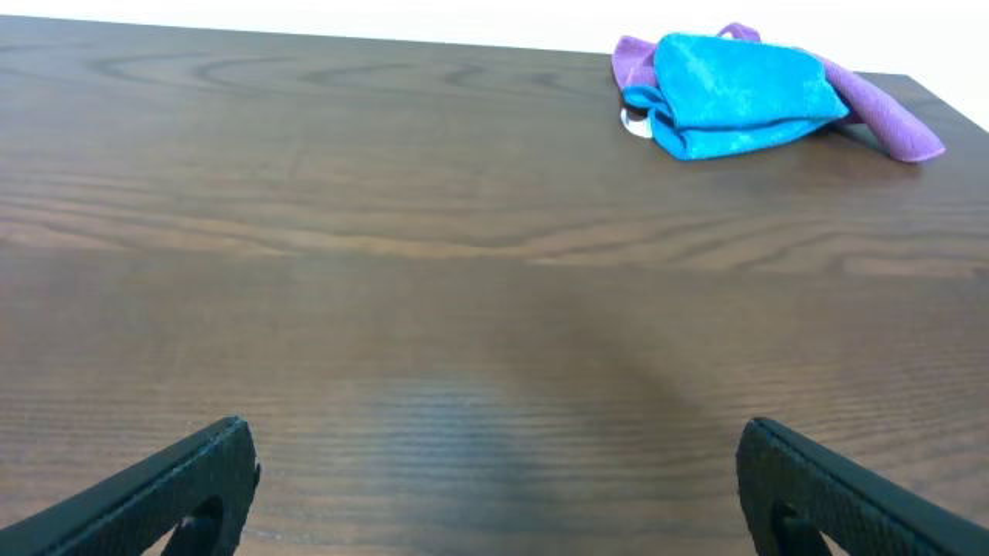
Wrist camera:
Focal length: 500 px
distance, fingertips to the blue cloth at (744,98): 42.6 centimetres
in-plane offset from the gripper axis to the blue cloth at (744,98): 20.9 centimetres right, 3.4 centimetres up
